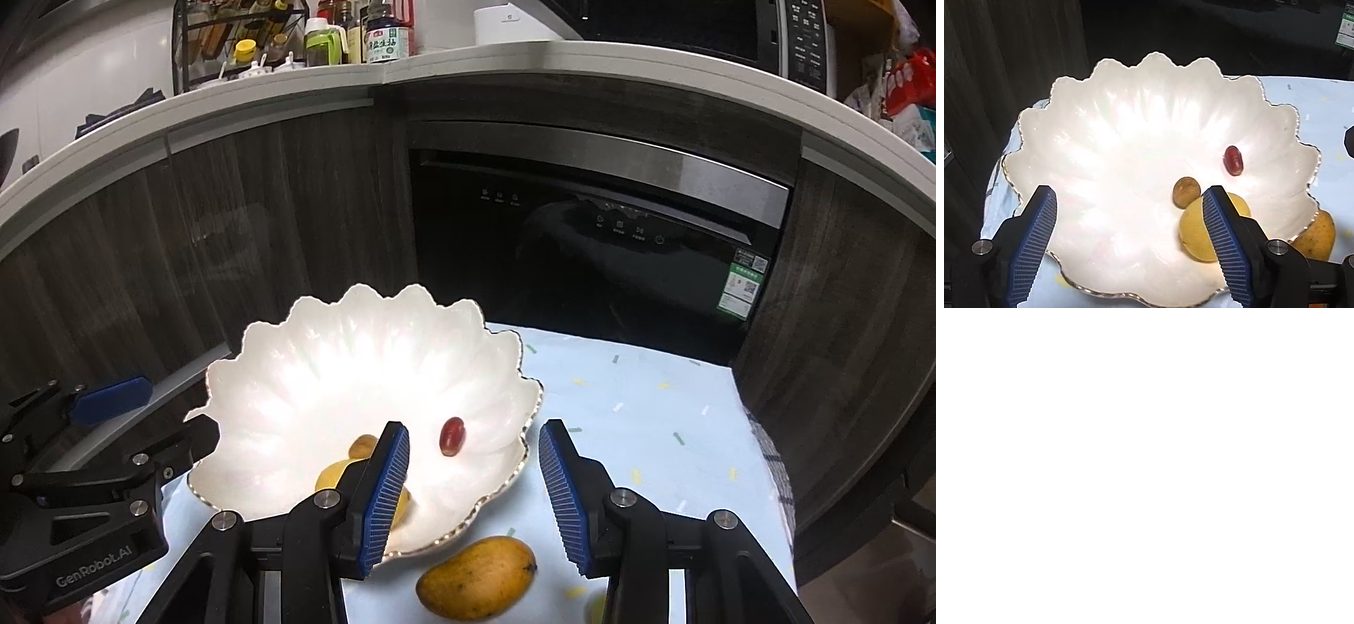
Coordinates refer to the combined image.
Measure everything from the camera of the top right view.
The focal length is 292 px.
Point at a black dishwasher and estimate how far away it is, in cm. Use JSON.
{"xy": [1223, 7], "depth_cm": 49.3}
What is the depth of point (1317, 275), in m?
0.064
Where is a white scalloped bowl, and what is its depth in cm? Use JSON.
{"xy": [1133, 126], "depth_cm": 34.1}
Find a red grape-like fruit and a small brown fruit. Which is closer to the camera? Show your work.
Red grape-like fruit: at (1234, 160), depth ≈ 28.6 cm
Small brown fruit: at (1186, 191), depth ≈ 25.2 cm
Depths: 25.2 < 28.6
Closer: small brown fruit
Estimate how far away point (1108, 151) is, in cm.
32.1
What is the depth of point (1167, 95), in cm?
34.8
